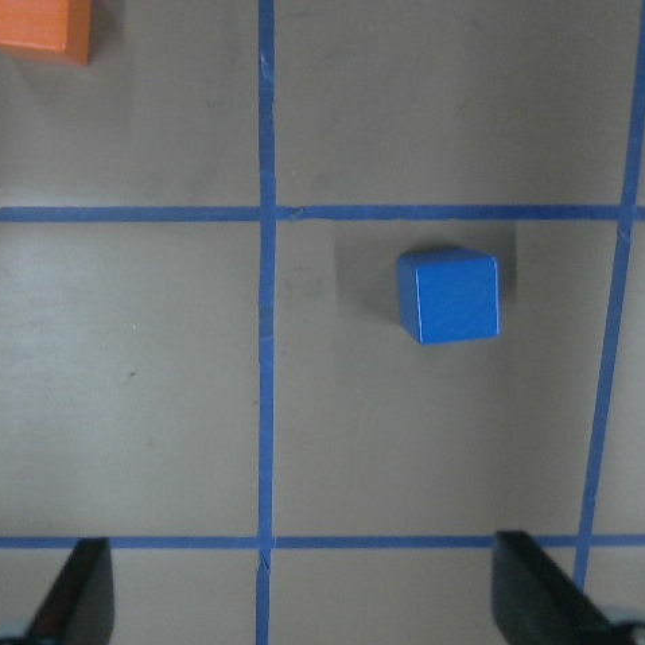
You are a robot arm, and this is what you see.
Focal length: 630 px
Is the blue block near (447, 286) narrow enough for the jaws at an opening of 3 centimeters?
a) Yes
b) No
b) No
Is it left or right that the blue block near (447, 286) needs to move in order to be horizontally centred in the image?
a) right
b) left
b) left
